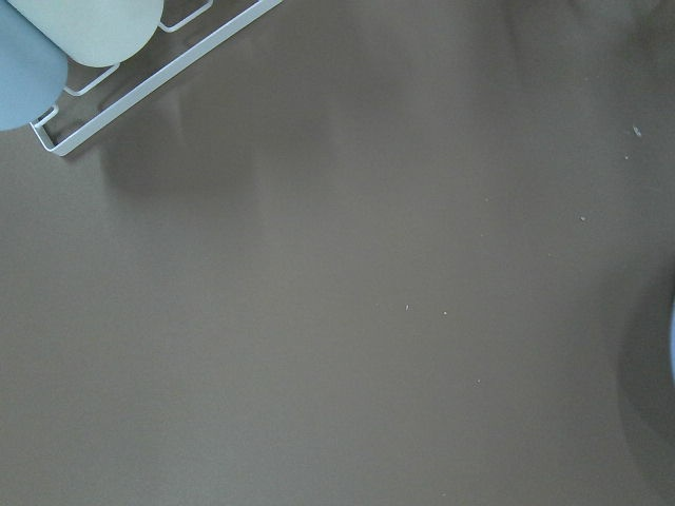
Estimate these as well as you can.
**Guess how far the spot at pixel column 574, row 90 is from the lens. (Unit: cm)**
About 35.0 cm

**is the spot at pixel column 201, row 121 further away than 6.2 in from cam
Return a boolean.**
True

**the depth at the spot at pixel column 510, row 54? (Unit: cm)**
About 35.7 cm

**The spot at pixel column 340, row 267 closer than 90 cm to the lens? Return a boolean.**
True

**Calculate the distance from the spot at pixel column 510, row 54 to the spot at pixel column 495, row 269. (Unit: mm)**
About 158 mm

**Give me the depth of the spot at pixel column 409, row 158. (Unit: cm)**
About 35.8 cm

